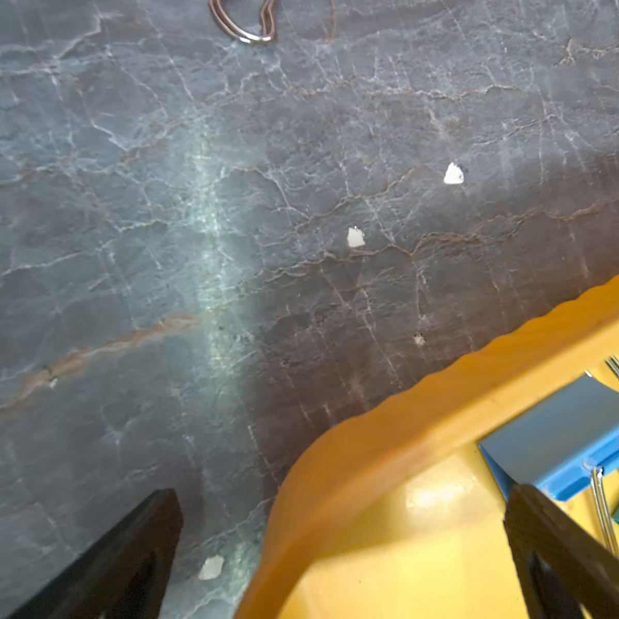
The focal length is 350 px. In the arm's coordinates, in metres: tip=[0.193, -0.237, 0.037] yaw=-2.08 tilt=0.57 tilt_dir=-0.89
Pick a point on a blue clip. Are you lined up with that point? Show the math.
Blue clip: pixel (569, 437)
Where the gripper would land: (325, 462)
Offset right in the image: about 0.081 m
Offset up in the image: about 0.009 m
Image right, in the arm's axes = (cos(yaw), sin(yaw)) = (cos(-2.08), sin(-2.08)) = (-0.487, -0.873)
Image up, in the arm's axes = (-sin(yaw), cos(yaw)) = (0.873, -0.487)
Move = offset right * image right + offset up * image up = 0.081 * (-0.487, -0.873) + 0.009 * (0.873, -0.487) = (-0.032, -0.075) m
Goal = tip + move = (0.193, -0.237) + (-0.032, -0.075) = (0.161, -0.312) m
Distance to move = sqrt((-0.032)^2 + (-0.075)^2) = 0.082 m
Lined up (within 0.02 m)? 0.082 >= 0.02, so no
